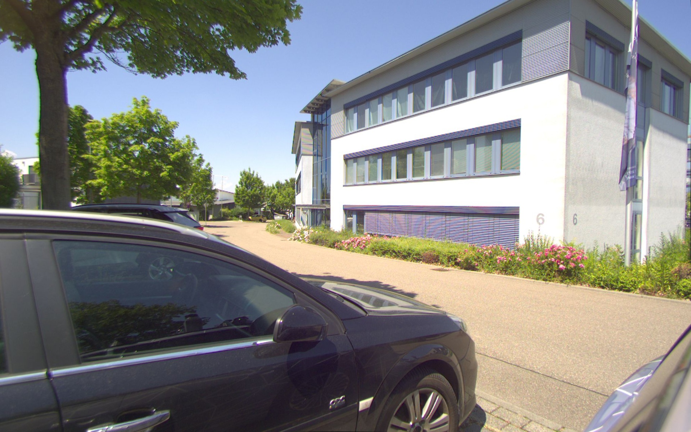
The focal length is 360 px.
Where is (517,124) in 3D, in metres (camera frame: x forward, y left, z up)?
(13.53, -6.68, 3.19)

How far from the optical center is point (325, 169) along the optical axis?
1147 inches

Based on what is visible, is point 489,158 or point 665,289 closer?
point 665,289

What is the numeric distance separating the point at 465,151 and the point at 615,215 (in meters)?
6.22

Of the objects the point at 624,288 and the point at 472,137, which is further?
the point at 472,137

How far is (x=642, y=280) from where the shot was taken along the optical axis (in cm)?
781

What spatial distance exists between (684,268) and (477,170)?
328 inches

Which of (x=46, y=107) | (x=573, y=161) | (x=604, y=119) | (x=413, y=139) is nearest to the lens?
(x=46, y=107)

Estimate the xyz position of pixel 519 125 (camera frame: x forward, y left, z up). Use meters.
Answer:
(13.55, -6.79, 3.16)

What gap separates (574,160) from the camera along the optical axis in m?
12.3

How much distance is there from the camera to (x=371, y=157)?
21341 mm

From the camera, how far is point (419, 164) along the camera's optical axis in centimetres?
1813

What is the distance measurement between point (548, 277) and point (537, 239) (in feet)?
6.29

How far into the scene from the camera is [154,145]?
2300cm

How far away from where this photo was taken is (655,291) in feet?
24.1

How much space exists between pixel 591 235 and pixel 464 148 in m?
6.27

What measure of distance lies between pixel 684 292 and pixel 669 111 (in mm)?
14757

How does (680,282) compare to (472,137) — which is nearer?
(680,282)

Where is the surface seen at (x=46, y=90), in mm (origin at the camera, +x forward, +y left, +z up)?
(4203, 3465, 1372)

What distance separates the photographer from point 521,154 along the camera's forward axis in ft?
45.0

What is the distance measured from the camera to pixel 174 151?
23092mm

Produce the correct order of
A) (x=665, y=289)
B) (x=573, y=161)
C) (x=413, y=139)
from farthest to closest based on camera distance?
(x=413, y=139) → (x=573, y=161) → (x=665, y=289)

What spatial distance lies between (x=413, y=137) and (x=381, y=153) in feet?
9.30
